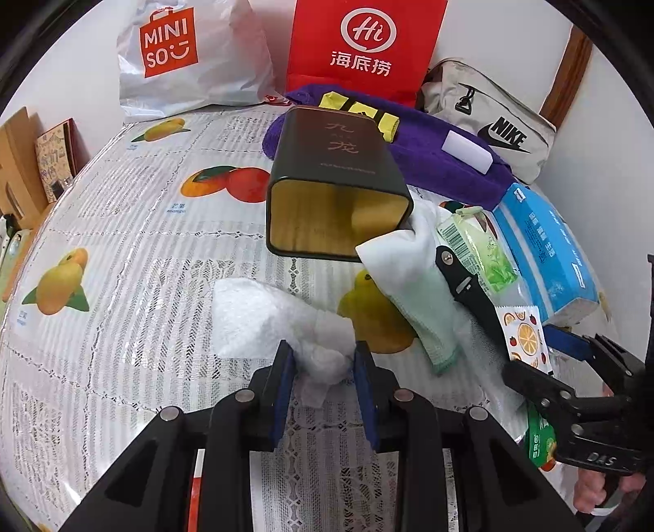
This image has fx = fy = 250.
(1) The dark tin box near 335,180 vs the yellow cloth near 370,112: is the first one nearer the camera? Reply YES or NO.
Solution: YES
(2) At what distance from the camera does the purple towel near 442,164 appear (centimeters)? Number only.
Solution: 22.8
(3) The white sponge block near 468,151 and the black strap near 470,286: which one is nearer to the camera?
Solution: black strap
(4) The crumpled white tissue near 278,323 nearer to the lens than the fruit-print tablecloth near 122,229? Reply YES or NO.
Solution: YES
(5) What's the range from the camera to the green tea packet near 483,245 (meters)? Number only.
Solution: 0.163
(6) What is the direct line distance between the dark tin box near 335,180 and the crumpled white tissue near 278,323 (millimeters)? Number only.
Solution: 74
